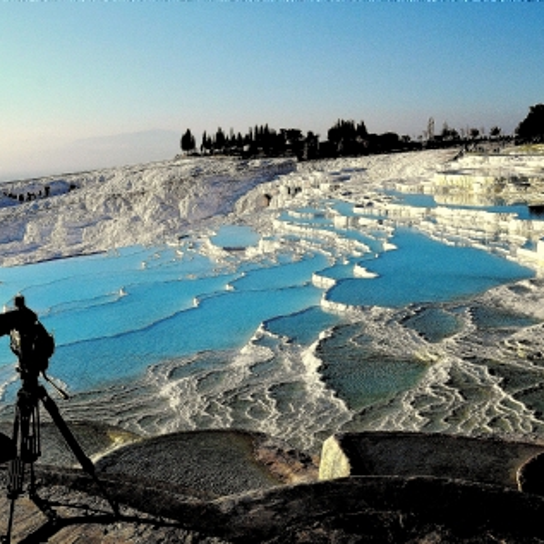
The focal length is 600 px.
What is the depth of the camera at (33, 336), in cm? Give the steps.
Endpoints: (15, 296), (44, 377)
Actual span ~ 35.7 cm
Apparent span = sqrt((44 - 15)**2 + (377 - 296)**2) = 86 px
Depth = focal length * actual span / apparent span = 600 * 35.7 / 86 = 249.1 cm
